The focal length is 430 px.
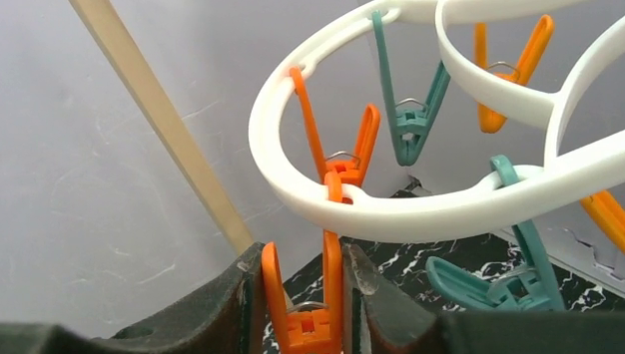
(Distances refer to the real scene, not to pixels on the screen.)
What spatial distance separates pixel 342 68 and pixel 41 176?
1.481 ft

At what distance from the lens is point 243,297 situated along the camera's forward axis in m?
0.096

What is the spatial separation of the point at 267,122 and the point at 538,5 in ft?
0.349

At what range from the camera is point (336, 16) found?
0.668 metres

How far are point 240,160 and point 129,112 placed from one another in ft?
0.553

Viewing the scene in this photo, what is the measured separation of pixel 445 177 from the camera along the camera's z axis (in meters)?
0.739

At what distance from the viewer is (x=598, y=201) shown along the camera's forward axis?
0.121 m

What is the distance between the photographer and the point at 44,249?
1.819 feet

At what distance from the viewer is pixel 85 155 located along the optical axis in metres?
0.547

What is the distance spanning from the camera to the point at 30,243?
0.544 m

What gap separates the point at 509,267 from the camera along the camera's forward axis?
0.606m

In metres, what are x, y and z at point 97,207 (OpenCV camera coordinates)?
(-0.282, 0.041, 0.573)

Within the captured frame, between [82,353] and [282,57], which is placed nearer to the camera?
[82,353]

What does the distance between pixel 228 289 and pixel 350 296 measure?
1.10 inches

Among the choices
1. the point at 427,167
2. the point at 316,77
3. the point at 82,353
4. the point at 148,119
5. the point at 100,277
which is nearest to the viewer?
the point at 82,353

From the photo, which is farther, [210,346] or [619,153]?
[619,153]

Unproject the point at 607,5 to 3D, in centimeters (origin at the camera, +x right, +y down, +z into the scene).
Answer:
(26.7, -15.5, 38.9)
